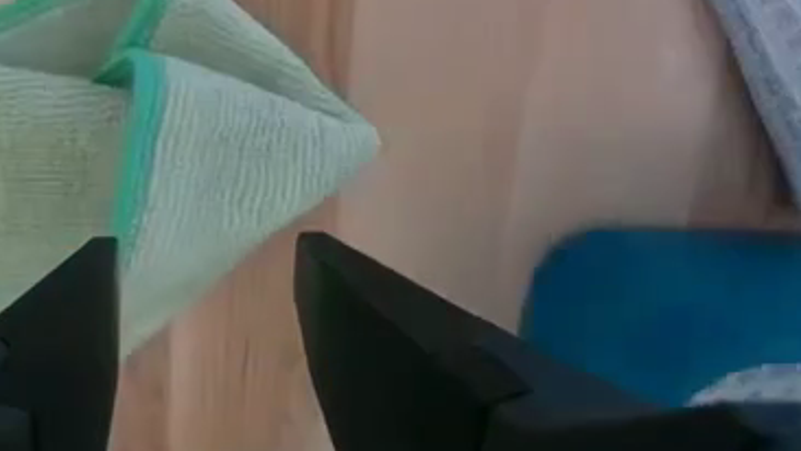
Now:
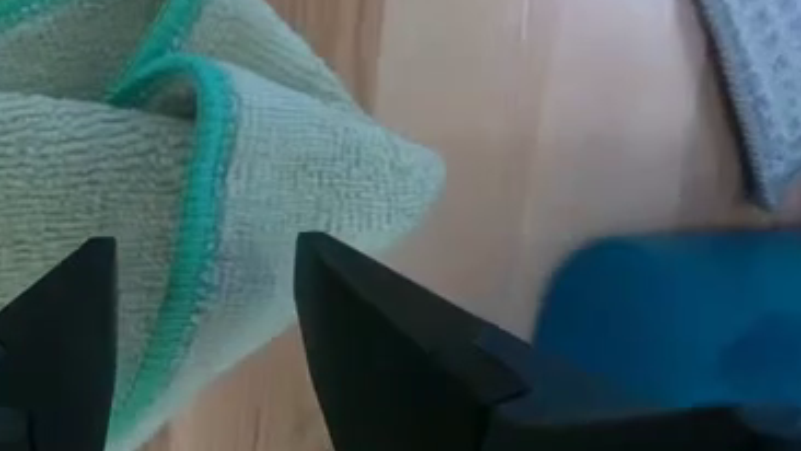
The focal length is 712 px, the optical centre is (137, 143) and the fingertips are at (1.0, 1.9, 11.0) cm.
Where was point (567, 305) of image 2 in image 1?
[551, 287]
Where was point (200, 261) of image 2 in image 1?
[134, 209]
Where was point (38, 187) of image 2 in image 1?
[34, 140]
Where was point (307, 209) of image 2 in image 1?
[228, 173]
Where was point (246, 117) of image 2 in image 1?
[172, 101]
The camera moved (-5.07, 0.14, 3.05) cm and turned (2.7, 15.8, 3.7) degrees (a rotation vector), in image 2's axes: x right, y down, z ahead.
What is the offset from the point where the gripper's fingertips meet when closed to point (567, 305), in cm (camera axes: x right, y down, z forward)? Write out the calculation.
Same point in image 1: (551, 287)
Lens distortion: small
Corrected for the turn = (551, 287) rotated by (-2.7, -15.8, -3.7) degrees = (330, 286)
Disparity in x = 330 - 567 = -237 px
Pixels from centre = 330 - 137 = 193 px
Depth = (focal length · move right - pixels from centre · move ahead) / disparity = (712 · (-5.07) - 193 · 3.05) / (-237) = (-3609.84 - 588.65) / (-237) = -4198.49 / (-237) = 17.7 cm
Right of the camera = (x - centre x) · depth / focal length = (567 - 137) · 17.7 / 712 = 10.7 cm
Down from the camera = (y - centre y) · depth / focal length = (305 - 143) · 17.7 / 712 = 4.0 cm
From the fingertips = (right, down, depth) - fingertips = (10.7, 4.0, 17.7) - (1.0, 1.9, 11.0) = (9.7, 2.1, 6.7) cm
If I closed now, would that point be between the fingertips? no
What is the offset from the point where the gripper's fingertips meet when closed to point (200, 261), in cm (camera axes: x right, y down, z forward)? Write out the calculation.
Same point in image 1: (134, 209)
Lens distortion: small
Corrected for the turn = (134, 209) rotated by (-2.7, -15.8, -3.7) degrees = (-63, 253)
Disparity in x = -63 - 200 = -263 px
Pixels from centre = -63 - 137 = -200 px
Depth = (focal length · move right - pixels from centre · move ahead) / disparity = (712 · (-5.07) - (-200) · 3.05) / (-263) = (-3609.84 - (-610)) / (-263) = -2999.84 / (-263) = 11.4 cm
Right of the camera = (x - centre x) · depth / focal length = (200 - 137) · 11.4 / 712 = 1.0 cm
Down from the camera = (y - centre y) · depth / focal length = (261 - 143) · 11.4 / 712 = 1.9 cm
From the fingertips = (right, down, depth) - fingertips = (1.0, 1.9, 11.4) - (1.0, 1.9, 11.0) = (0.0, 0.0, 0.4) cm
If I closed now, would that point be between the fingertips? yes
